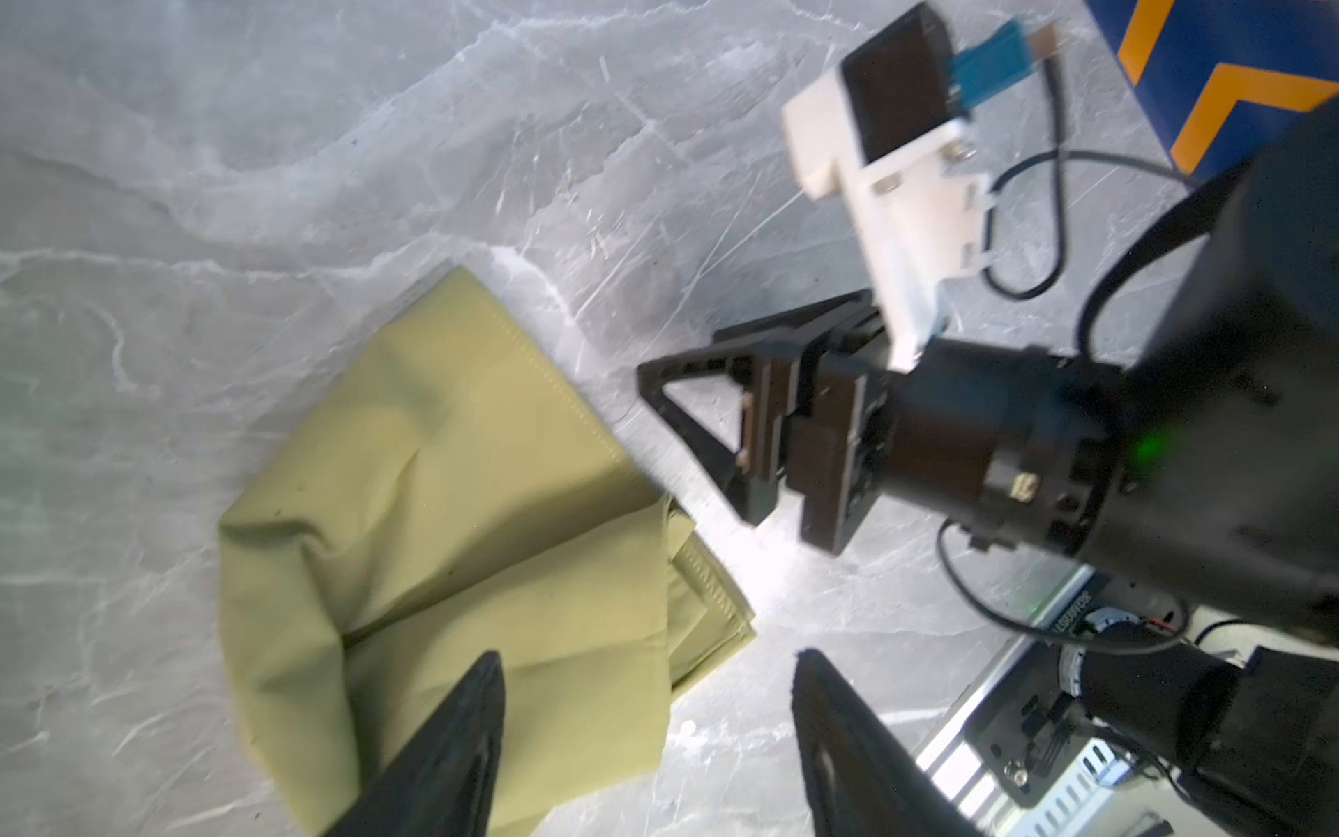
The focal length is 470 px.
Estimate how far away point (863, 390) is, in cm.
13.2
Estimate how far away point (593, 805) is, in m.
0.26
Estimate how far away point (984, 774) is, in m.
0.31
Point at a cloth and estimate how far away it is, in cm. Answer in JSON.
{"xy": [453, 521], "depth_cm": 22.8}
